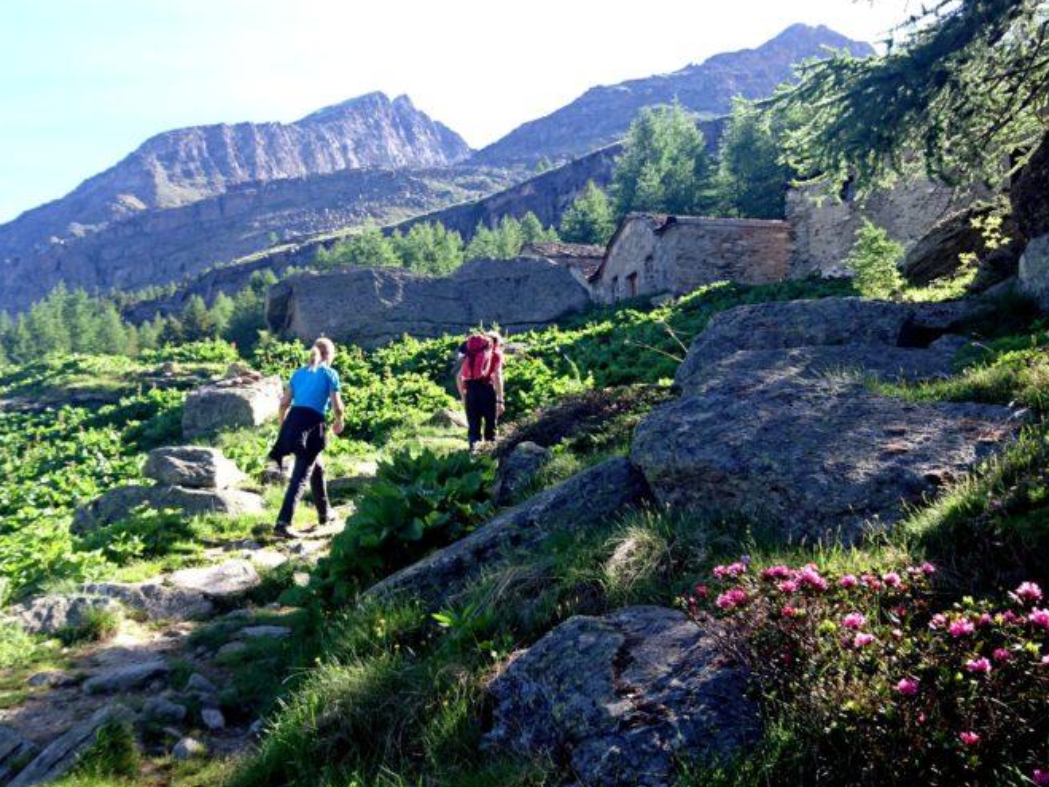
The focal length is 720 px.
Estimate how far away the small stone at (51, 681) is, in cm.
501.2
